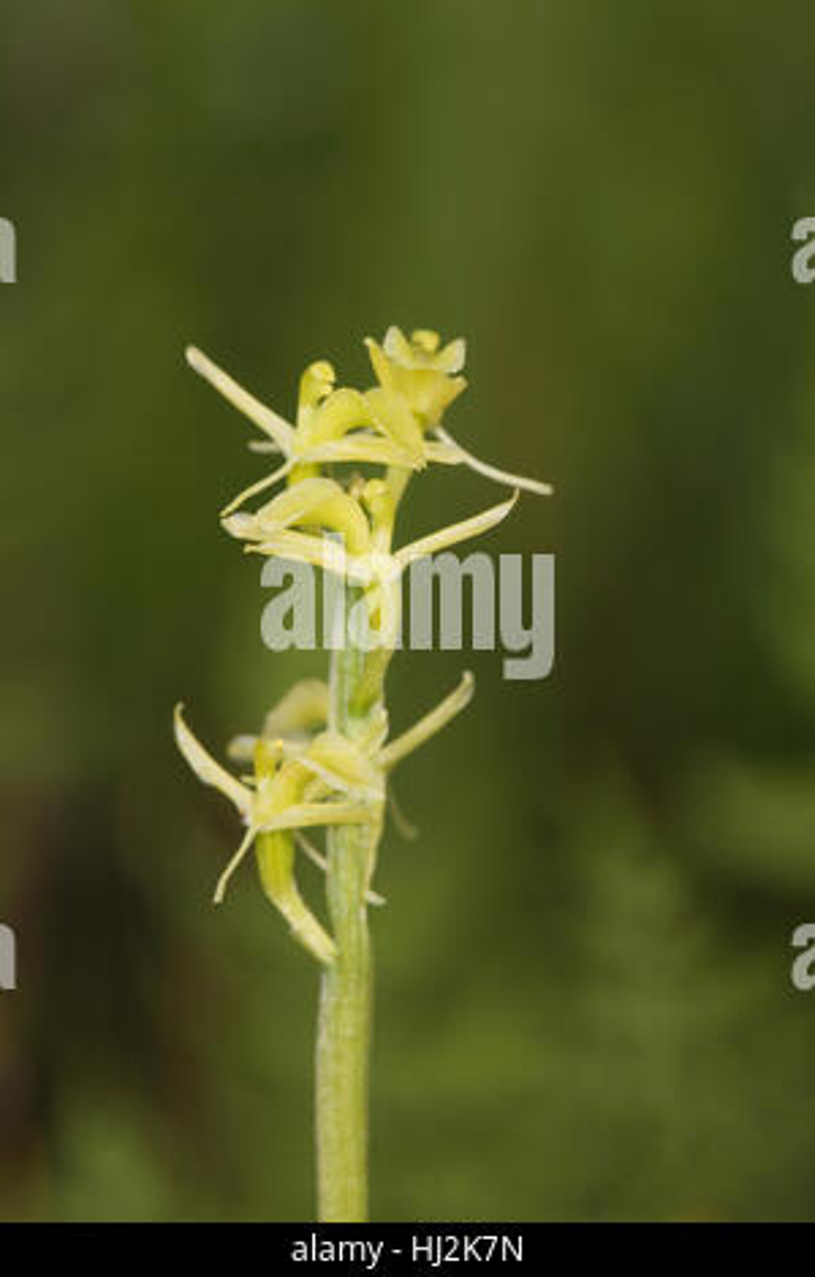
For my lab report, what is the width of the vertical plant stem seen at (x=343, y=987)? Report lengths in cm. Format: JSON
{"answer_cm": 0.2}
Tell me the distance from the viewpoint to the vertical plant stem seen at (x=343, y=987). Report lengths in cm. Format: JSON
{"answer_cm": 11.9}
